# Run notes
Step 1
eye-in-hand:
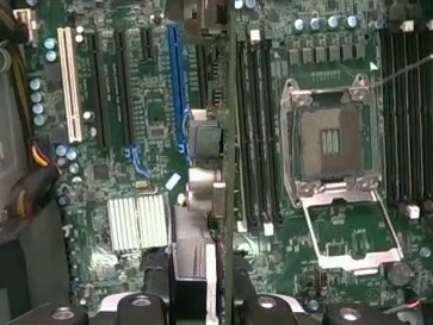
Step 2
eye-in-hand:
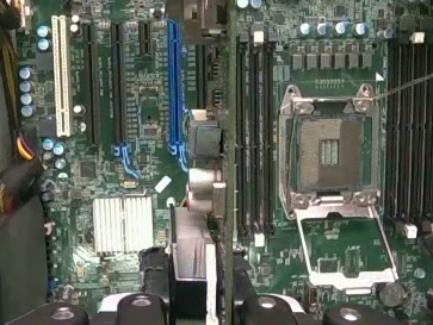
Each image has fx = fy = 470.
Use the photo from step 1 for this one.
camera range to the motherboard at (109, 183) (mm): 365
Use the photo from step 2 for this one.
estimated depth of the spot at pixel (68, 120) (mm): 323
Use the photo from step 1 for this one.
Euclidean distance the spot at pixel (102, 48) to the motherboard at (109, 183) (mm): 106
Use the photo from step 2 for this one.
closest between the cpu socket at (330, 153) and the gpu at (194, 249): gpu
